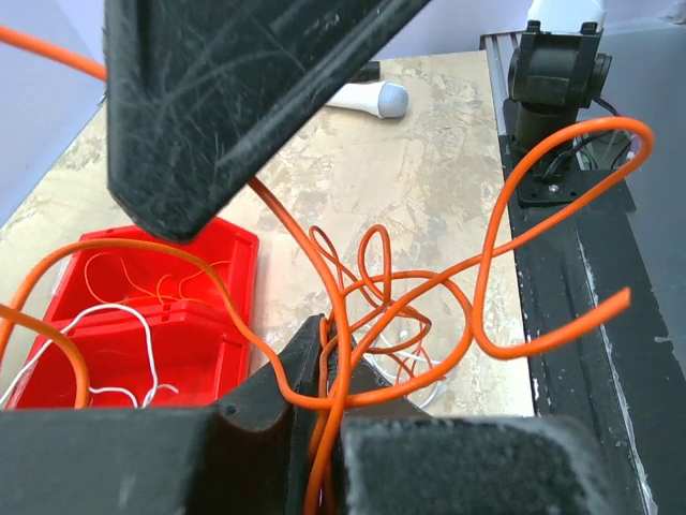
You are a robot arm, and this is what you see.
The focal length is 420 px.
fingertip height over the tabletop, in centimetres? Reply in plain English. The fingertips are 22.5cm off the tabletop.
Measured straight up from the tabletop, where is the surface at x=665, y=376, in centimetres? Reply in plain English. Relative to the tabletop, the height of the surface at x=665, y=376 is 0.0cm.
